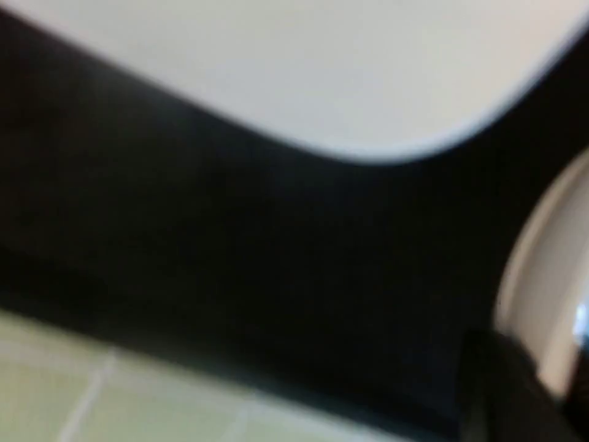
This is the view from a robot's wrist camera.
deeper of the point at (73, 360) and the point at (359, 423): point at (359, 423)
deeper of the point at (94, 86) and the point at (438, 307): point at (438, 307)
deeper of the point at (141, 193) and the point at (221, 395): point at (221, 395)
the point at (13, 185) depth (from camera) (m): 0.124
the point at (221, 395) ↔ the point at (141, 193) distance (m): 0.074
